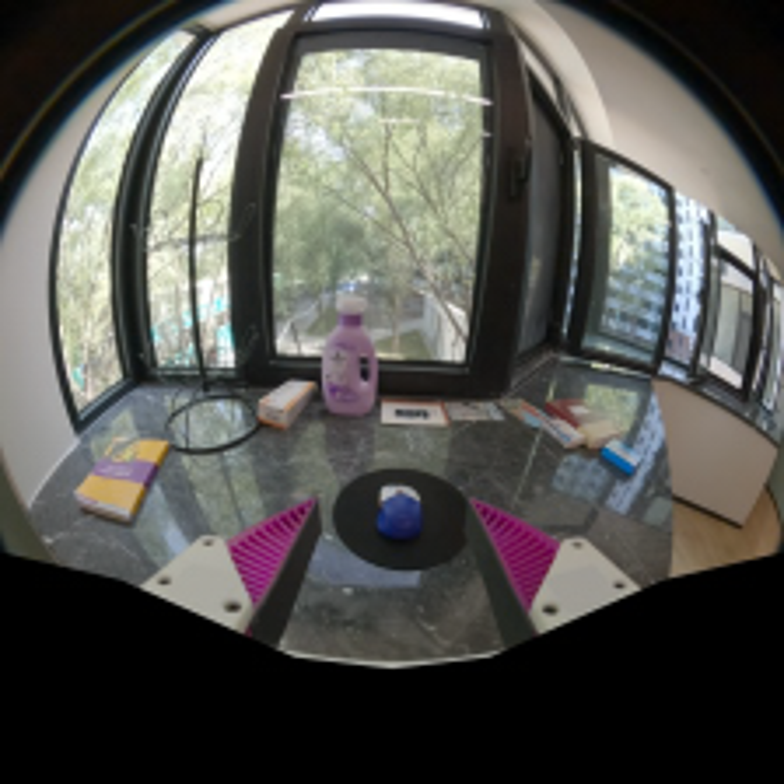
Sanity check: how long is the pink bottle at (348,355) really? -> Roughly 269 mm
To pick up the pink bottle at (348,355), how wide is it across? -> Roughly 109 mm
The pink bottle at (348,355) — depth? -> Roughly 657 mm
